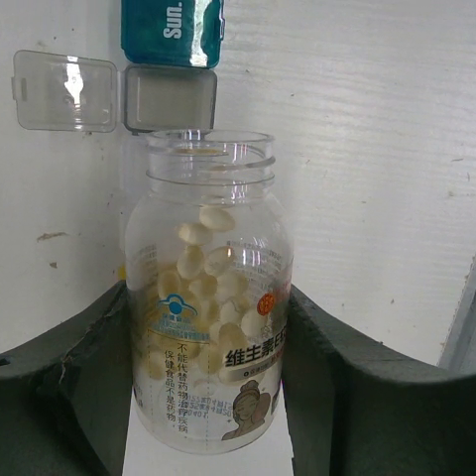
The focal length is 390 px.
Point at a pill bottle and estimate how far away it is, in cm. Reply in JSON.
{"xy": [210, 243], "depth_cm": 9.8}
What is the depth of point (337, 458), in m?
0.075
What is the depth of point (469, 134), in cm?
19.4
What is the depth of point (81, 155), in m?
0.189
